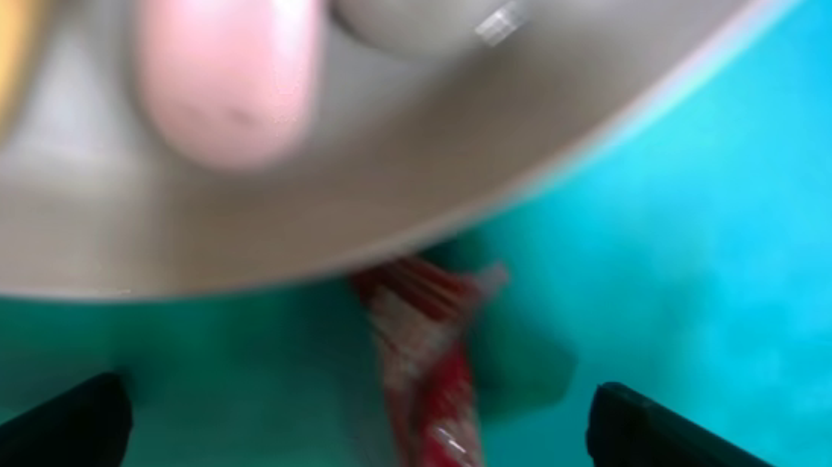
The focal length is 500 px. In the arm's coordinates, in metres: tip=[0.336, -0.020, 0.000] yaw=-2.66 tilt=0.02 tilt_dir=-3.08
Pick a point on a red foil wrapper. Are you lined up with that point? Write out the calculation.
Red foil wrapper: pixel (422, 300)
Going straight down, the gripper lands at: (355, 387)
Offset right in the picture ≈ 0.010 m
Offset up in the picture ≈ 0.030 m
Picture right, in the arm's axes = (cos(yaw), sin(yaw)) = (cos(-2.66), sin(-2.66)) = (-0.886, -0.463)
Picture up, in the arm's axes = (-sin(yaw), cos(yaw)) = (0.463, -0.886)
Move = offset right × picture right + offset up × picture up = 0.010 × (-0.886, -0.463) + 0.030 × (0.463, -0.886) = (0.005, -0.031) m
Target = tip + move = (0.336, -0.020) + (0.005, -0.031) = (0.341, -0.051) m
Distance to move = √(0.005² + (-0.031)²) = 0.031 m
Lined up (within 0.02 m)? 0.031 ≥ 0.02, so no
